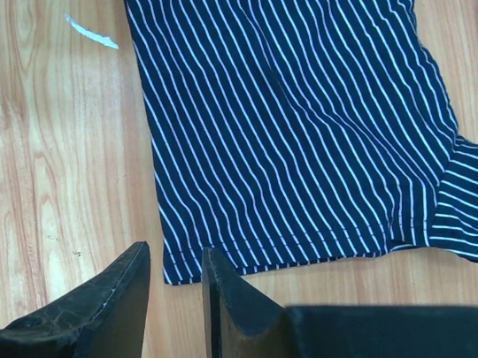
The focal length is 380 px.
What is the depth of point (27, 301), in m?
0.21
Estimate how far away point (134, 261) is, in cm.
12.5
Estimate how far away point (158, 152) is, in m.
0.22
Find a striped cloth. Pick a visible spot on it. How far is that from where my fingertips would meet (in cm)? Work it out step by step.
Where the fingertips would meet: at (174, 254), depth ≈ 14.9 cm
Striped cloth: at (319, 168), depth ≈ 22.4 cm
Ahead = object depth - fingertip depth = 22.4 - 14.9 = 7.5 cm
Right of the fingertips ≈ 8.3 cm
Down from the fingertips ≈ -4.2 cm
Total distance = sqrt(ahead^2 + right^2 + down^2) = sqrt(7.5^2 + 8.3^2 + (-4.2)^2) = 11.9 cm
